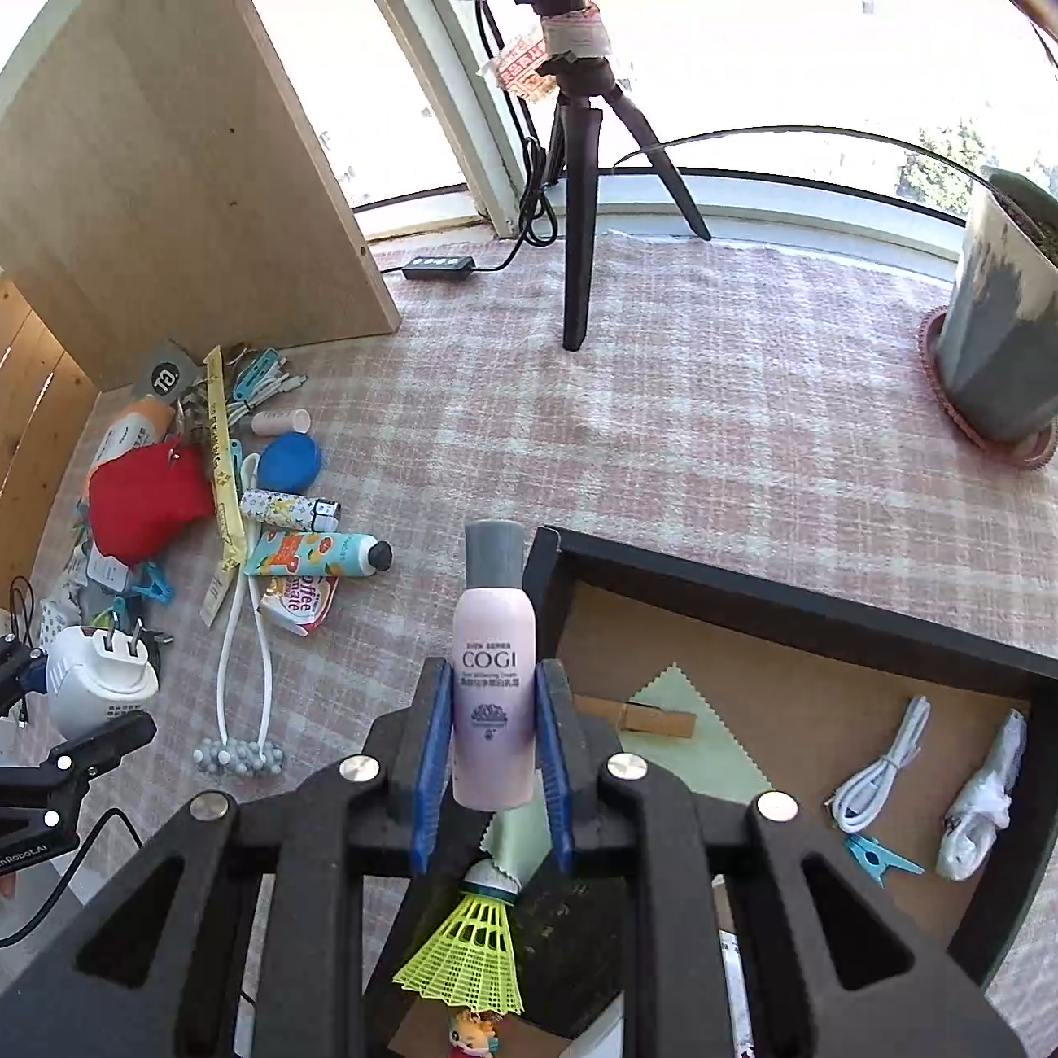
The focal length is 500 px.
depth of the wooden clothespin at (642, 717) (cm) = 21.5
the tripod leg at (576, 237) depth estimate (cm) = 25.2
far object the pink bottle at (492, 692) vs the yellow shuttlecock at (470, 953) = yellow shuttlecock
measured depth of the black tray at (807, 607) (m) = 0.178
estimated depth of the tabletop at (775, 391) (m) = 0.258
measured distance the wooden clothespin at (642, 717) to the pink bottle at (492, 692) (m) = 0.132
